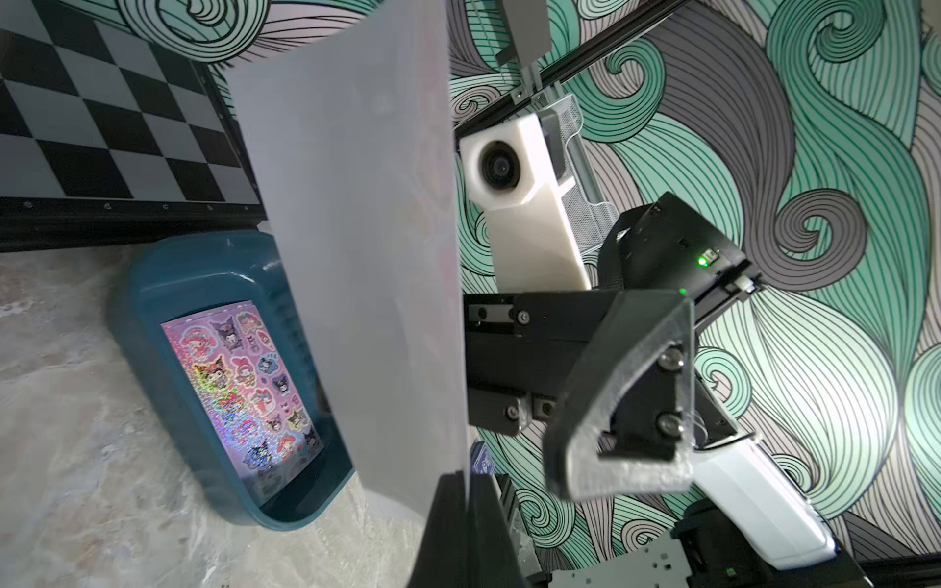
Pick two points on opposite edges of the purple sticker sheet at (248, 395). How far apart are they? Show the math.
Actual span ≈ 17.9 cm
Edges: (205, 311), (291, 478)
Apparent span = √((291 - 205)² + (478 - 311)²) = 188 px
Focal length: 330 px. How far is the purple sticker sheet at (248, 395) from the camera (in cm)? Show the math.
Depth = focal length × actual span / apparent span = 330 × 17.9 / 188 = 31.4 cm
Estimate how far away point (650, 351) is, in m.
0.105
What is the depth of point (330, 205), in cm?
10.7
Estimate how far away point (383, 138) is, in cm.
9.1
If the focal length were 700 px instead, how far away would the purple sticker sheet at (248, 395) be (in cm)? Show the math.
Depth = focal length × actual span / apparent span = 700 × 17.9 / 188 = 66.6 cm
